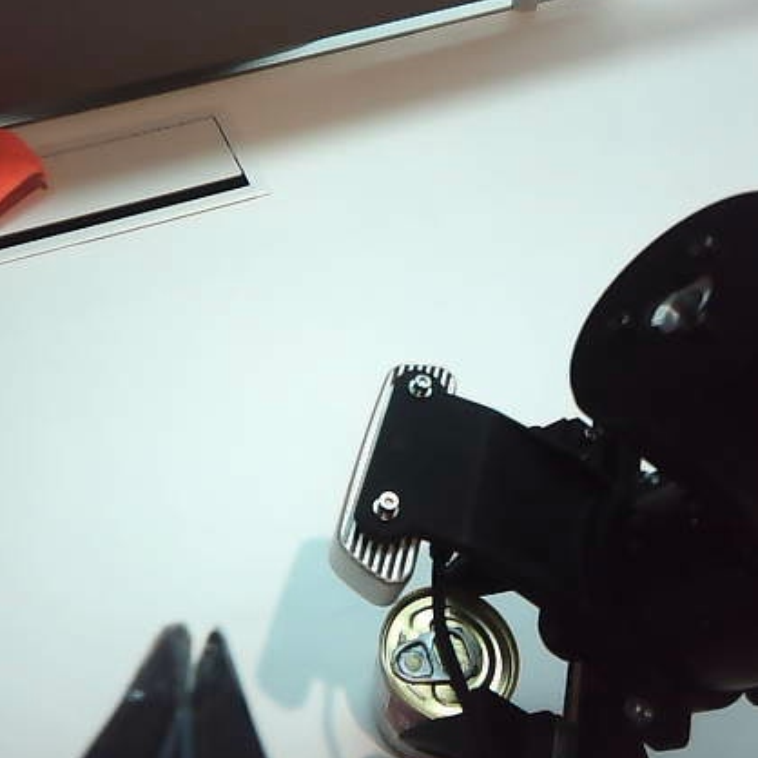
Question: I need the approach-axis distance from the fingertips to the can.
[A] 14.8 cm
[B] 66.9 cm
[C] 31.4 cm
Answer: A

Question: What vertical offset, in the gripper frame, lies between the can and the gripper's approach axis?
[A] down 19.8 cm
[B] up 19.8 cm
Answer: A

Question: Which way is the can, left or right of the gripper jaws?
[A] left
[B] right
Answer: B

